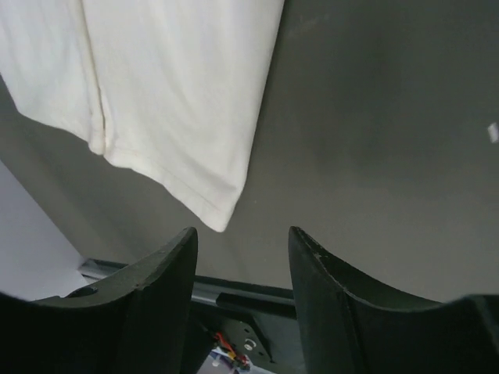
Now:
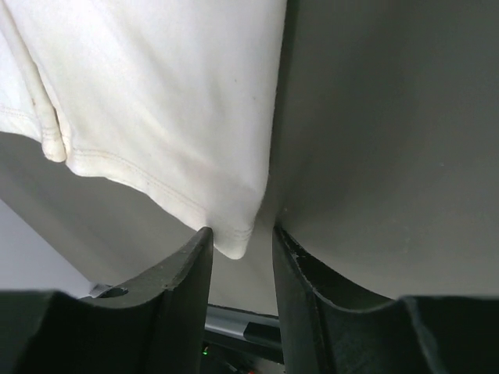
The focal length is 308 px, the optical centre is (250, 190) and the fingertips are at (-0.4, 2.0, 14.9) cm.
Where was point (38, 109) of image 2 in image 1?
[93, 117]
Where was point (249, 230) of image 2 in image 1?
[230, 213]
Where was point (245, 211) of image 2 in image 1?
[229, 200]
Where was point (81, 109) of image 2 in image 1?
[126, 121]
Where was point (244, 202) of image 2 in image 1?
[229, 197]
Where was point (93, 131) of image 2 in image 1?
[131, 136]
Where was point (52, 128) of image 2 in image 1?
[100, 131]
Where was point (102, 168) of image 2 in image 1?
[132, 162]
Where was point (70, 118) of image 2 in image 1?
[116, 126]
